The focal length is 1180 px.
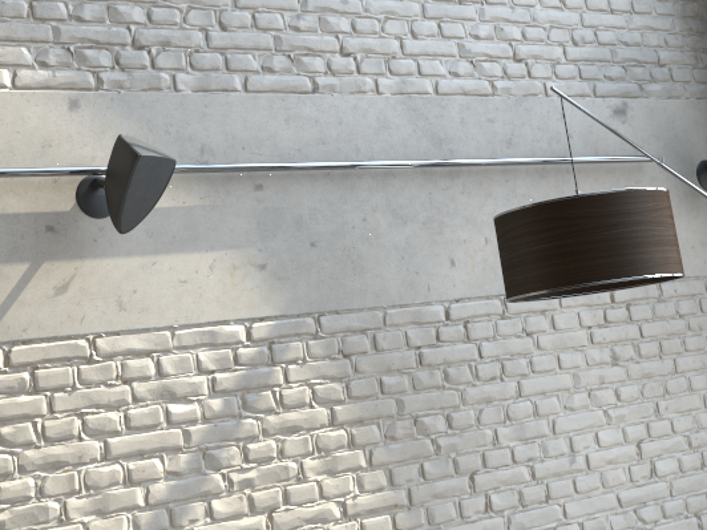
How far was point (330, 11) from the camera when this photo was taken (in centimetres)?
430

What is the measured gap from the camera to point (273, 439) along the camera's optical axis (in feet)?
12.8

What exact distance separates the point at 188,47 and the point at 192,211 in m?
0.58

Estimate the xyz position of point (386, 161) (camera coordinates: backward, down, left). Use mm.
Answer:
(-4252, -376, -117)

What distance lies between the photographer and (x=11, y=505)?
344cm

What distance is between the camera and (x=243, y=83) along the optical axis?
4.06 m

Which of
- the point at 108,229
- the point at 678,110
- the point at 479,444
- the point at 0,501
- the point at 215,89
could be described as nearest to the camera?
the point at 0,501

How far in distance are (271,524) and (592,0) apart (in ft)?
8.56

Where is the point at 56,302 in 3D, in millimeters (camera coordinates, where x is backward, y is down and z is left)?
(-3592, 113, 910)

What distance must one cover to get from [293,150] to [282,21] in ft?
1.57

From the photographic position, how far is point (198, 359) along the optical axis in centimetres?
381

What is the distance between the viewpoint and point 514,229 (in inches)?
144

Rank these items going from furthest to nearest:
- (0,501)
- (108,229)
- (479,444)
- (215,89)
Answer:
1. (479,444)
2. (215,89)
3. (108,229)
4. (0,501)

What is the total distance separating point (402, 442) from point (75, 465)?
1.17 meters

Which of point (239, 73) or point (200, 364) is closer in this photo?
point (200, 364)

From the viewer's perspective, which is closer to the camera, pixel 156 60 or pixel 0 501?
pixel 0 501

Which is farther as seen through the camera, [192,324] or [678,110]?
[678,110]

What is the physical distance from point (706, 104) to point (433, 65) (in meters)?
1.48

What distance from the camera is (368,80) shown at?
171 inches

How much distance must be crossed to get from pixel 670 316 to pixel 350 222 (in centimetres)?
156

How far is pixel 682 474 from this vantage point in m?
4.82

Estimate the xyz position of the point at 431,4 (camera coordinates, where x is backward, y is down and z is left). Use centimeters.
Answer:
(-455, -102, -30)

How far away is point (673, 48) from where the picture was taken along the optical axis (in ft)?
17.1
